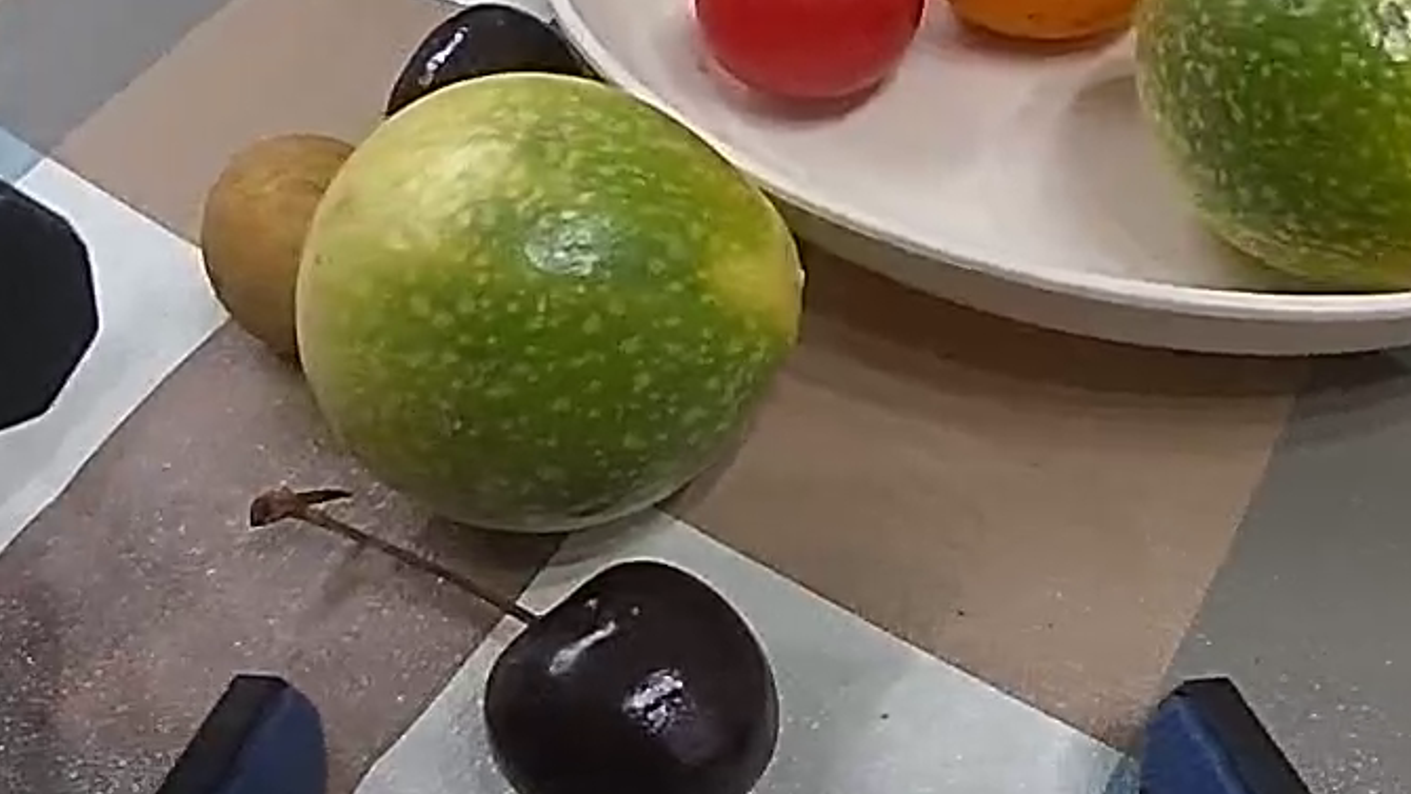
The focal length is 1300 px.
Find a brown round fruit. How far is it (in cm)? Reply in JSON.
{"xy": [264, 201], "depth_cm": 16.9}
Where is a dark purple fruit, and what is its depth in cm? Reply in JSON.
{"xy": [626, 715], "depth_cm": 12.3}
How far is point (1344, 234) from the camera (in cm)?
14.4
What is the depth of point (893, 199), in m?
0.188
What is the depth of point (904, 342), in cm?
17.7
